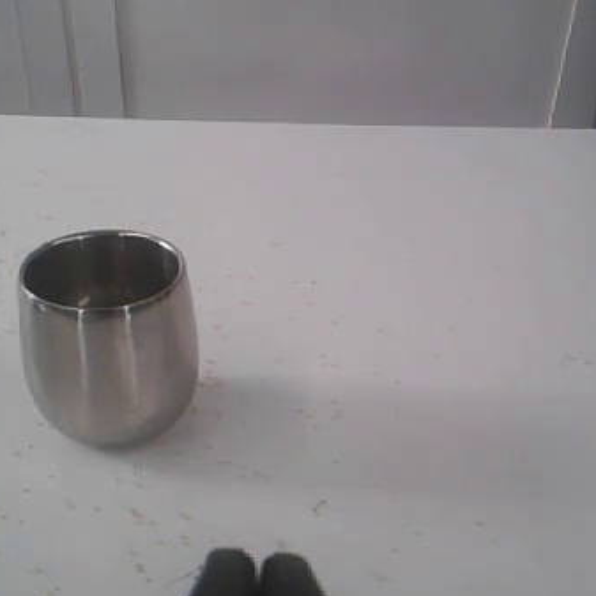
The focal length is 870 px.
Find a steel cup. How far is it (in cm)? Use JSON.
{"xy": [105, 338], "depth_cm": 35.1}
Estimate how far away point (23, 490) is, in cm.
37.2
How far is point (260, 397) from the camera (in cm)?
42.2
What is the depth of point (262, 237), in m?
0.554
